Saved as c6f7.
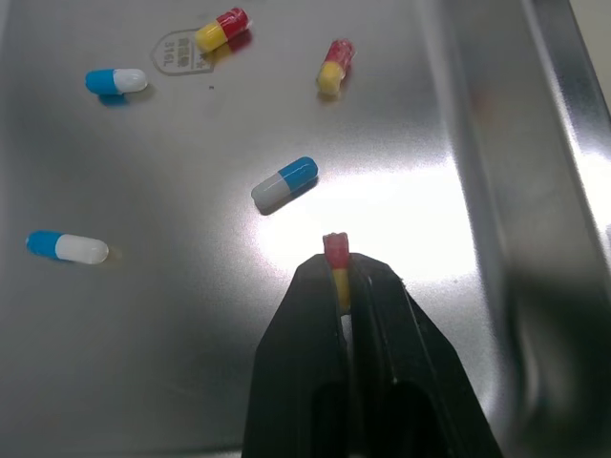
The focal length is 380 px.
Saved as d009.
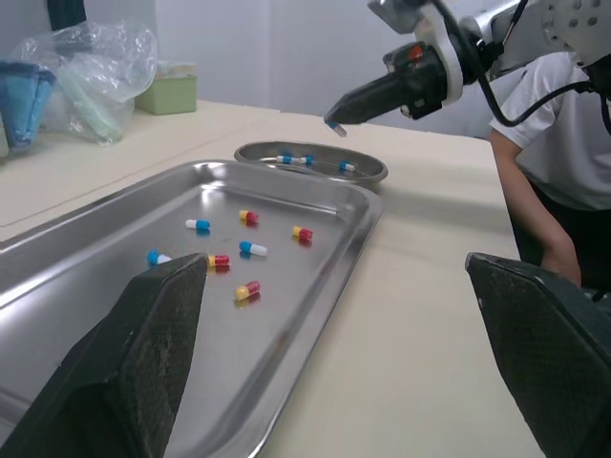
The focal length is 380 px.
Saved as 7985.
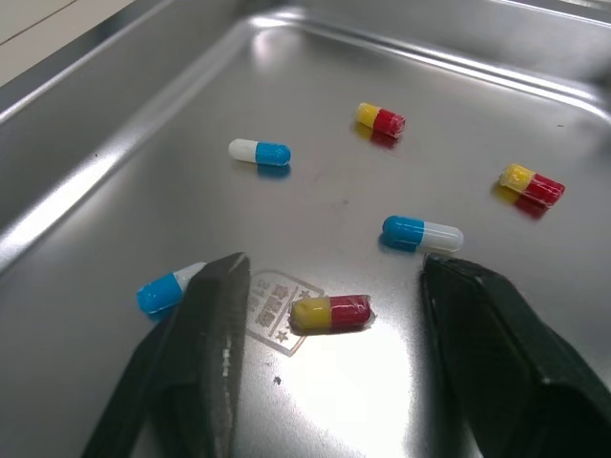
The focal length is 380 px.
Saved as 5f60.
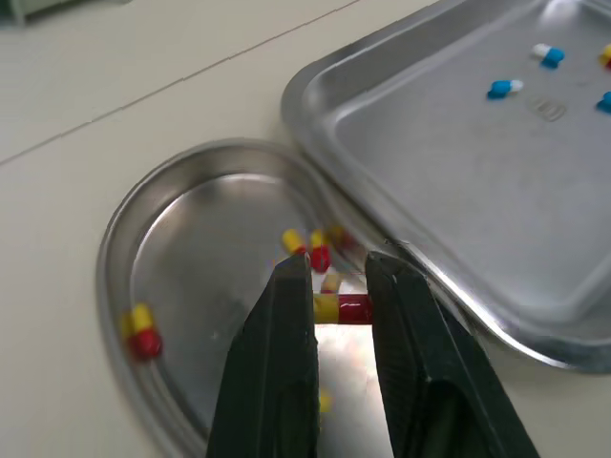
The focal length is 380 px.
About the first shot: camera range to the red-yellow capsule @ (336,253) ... 4.0 inches
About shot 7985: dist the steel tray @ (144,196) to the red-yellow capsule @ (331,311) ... 2.7 inches
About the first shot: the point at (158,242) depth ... 4.4 inches
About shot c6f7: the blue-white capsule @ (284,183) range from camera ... 4.3 inches
